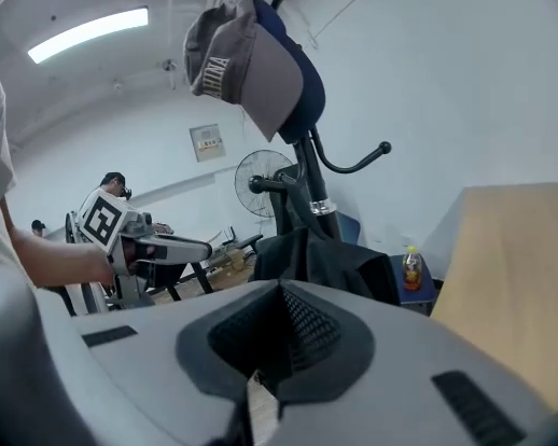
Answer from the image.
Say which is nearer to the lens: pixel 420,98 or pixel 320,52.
pixel 420,98
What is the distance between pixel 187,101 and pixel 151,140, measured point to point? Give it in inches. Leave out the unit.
32
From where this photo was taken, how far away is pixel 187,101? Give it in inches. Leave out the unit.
75
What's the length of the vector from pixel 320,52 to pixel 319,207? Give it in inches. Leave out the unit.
58
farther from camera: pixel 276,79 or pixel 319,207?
pixel 319,207
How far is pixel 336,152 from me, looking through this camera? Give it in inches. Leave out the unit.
49
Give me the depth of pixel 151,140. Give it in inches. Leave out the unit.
71
